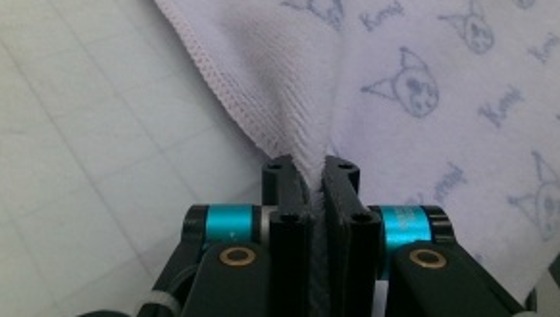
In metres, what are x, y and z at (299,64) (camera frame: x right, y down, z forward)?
(0.005, -0.027, 0.120)

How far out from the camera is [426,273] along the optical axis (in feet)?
0.218

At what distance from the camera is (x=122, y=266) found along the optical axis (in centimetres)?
9.7

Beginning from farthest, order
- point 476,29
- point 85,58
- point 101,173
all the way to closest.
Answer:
point 476,29, point 85,58, point 101,173

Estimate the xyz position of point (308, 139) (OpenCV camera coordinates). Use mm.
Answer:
(7, -5, 102)

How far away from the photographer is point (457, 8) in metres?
0.175

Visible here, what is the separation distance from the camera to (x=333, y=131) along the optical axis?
117 millimetres

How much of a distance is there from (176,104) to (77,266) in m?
0.056

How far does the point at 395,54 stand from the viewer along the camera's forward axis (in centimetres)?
14.8

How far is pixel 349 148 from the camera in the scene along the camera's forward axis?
0.116m

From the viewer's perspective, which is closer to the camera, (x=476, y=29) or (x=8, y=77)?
(x=8, y=77)

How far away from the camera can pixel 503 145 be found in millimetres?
133

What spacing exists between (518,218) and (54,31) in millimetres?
151

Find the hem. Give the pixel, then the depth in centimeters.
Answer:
(314, 171), 9.9 centimeters

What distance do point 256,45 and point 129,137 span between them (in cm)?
4.7

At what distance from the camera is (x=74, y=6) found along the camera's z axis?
142mm

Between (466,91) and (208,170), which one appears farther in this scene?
(466,91)

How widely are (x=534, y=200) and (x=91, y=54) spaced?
0.464 ft
